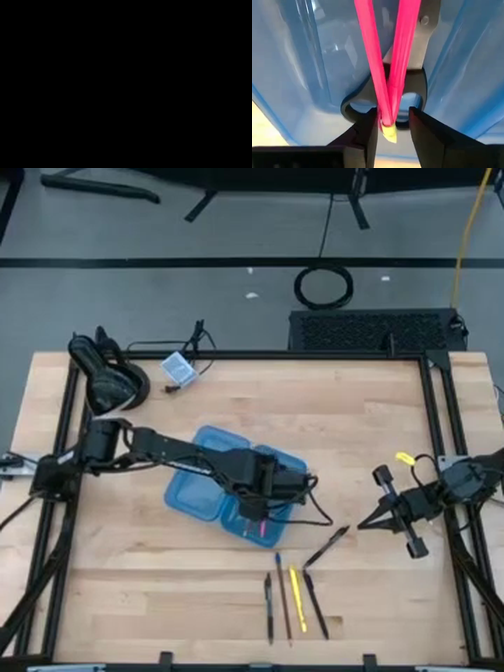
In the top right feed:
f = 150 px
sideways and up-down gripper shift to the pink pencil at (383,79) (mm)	6 left, 27 up
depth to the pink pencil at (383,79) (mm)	95
